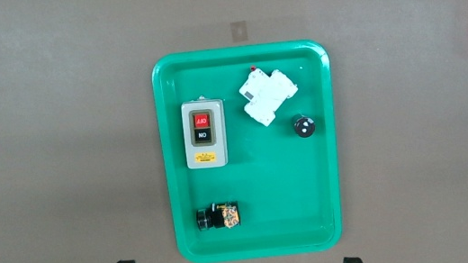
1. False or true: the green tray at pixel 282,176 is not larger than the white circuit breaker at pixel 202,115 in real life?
False
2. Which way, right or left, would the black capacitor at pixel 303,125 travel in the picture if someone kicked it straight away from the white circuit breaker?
Right
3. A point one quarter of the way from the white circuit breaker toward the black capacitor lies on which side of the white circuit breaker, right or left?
Right
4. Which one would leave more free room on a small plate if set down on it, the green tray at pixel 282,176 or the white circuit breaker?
The white circuit breaker
